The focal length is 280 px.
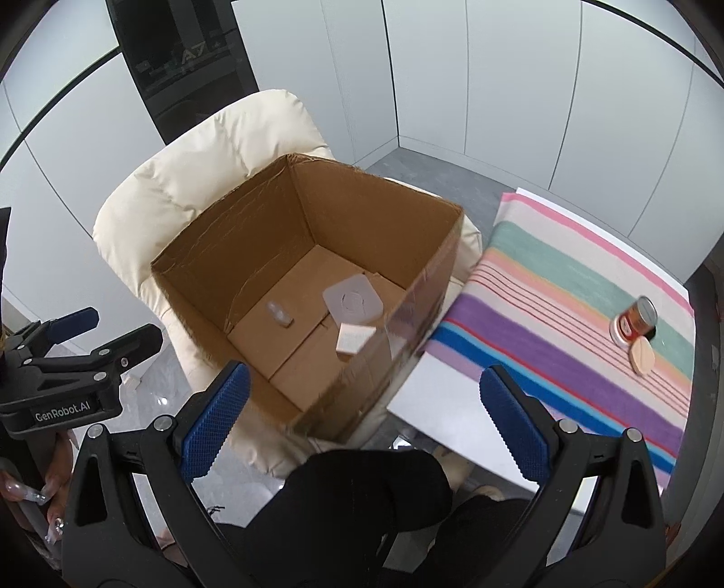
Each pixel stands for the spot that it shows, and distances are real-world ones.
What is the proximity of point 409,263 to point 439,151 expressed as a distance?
1231 millimetres

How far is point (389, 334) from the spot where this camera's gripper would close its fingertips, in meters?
0.115

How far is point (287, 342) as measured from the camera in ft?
1.477

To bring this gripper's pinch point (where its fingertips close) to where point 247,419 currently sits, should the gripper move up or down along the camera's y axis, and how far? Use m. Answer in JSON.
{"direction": "down", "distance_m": 0.128}

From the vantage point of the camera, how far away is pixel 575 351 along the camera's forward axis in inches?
12.95

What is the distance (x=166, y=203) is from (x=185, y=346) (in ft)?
0.901

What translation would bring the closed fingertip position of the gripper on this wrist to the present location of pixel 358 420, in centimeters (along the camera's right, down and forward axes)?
(-0.7, 14.0, 20.7)

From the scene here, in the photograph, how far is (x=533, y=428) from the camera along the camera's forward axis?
2.59 inches

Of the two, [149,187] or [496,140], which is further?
[496,140]

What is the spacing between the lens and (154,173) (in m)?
0.386

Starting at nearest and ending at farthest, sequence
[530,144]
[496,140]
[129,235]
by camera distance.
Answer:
1. [129,235]
2. [530,144]
3. [496,140]

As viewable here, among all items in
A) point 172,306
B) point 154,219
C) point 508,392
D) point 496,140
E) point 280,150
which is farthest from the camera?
point 496,140

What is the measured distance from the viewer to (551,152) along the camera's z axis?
90.6 centimetres

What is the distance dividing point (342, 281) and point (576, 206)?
1.211 metres

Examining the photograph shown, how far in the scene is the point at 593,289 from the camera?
0.376 meters

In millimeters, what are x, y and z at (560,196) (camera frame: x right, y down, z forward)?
(924, -422, 1018)

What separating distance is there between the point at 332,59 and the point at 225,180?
33.23 inches

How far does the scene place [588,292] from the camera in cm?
37.6

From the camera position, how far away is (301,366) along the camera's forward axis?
1.389ft

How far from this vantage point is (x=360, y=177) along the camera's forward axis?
13.55 inches

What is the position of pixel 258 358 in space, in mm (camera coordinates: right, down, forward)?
(-177, 121, 438)

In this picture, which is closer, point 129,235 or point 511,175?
point 129,235

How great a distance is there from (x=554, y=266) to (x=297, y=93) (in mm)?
1040

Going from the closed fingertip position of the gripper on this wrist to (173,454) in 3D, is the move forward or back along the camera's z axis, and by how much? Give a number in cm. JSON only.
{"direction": "back", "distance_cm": 7.5}

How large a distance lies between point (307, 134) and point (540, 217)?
51.3 centimetres

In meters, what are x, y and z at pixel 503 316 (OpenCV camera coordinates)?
(0.213, 0.046, 0.383)

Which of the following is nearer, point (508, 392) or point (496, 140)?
point (508, 392)
